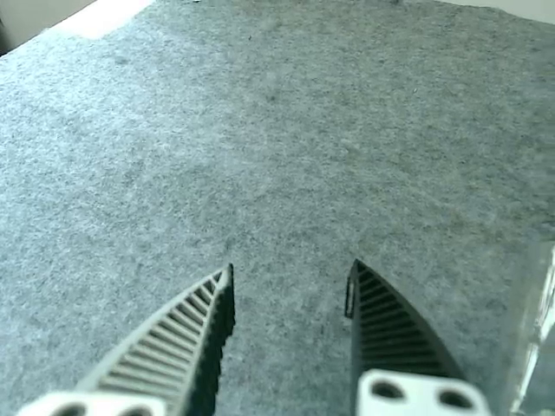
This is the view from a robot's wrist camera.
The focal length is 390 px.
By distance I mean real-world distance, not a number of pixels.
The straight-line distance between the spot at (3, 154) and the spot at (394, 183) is 24.4 cm.
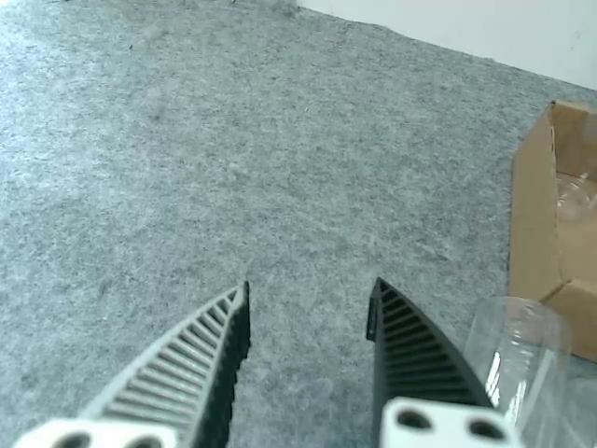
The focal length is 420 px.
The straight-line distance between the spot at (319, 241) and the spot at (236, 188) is 6.5 cm.
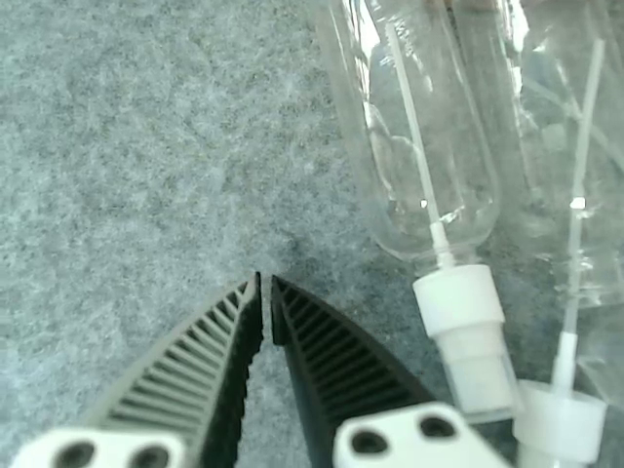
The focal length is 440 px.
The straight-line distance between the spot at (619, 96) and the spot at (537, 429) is 11.1 cm.
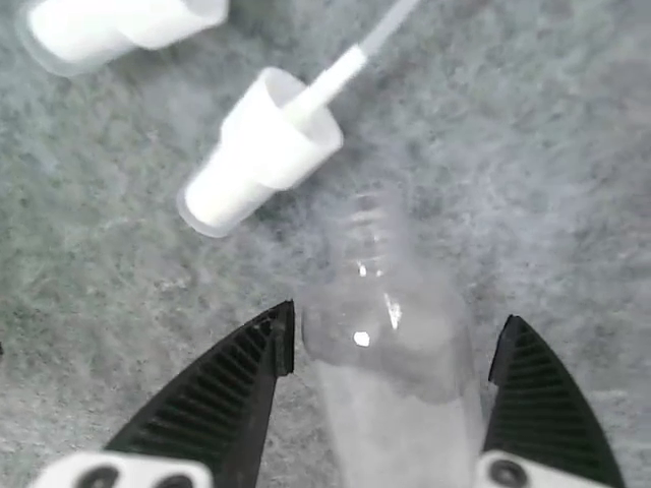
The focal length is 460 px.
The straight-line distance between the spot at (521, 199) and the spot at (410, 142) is 3.3 cm.
